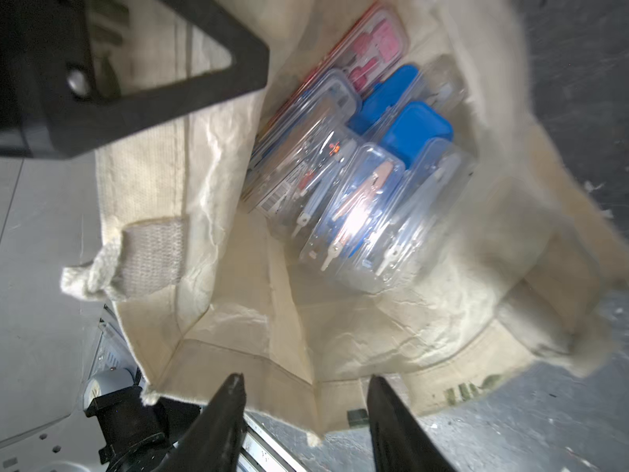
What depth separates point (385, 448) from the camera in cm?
7.9

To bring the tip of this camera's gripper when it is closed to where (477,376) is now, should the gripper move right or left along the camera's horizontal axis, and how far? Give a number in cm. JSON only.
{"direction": "right", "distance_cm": 12.2}

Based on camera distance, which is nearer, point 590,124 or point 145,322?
point 145,322

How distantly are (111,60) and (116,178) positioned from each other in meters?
0.045

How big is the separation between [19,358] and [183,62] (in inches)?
25.74

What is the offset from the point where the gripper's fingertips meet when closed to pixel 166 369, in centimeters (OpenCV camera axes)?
(-8.3, 1.9, 5.2)

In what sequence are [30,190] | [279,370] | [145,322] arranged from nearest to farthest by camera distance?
[145,322] < [279,370] < [30,190]

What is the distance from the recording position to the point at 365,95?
0.265 metres

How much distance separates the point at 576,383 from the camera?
8.83 inches

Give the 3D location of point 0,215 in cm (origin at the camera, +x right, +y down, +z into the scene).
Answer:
(-46.3, -2.8, 38.2)

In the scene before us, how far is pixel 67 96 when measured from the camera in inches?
2.71

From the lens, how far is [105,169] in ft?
0.344

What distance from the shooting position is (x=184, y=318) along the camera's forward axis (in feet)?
0.518

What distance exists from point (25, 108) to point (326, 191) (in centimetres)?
22.9

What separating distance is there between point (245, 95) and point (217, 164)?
0.102ft

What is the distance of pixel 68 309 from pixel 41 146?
598 millimetres

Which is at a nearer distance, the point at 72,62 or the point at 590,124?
the point at 72,62

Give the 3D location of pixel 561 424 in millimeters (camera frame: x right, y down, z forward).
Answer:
(207, 148, 225)

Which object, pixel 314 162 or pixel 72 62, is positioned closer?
pixel 72 62

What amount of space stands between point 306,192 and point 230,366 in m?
0.176

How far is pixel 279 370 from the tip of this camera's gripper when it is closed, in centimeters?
10.1

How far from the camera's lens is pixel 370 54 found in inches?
9.92

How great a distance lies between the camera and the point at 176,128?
0.107m

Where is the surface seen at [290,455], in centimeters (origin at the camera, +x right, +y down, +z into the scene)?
(-3.0, 25.6, 32.9)

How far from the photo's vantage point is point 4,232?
39.1 cm

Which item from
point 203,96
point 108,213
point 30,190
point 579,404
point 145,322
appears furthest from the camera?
point 30,190

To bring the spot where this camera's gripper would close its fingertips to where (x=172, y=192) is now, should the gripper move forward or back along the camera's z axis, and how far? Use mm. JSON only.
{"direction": "forward", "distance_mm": 24}
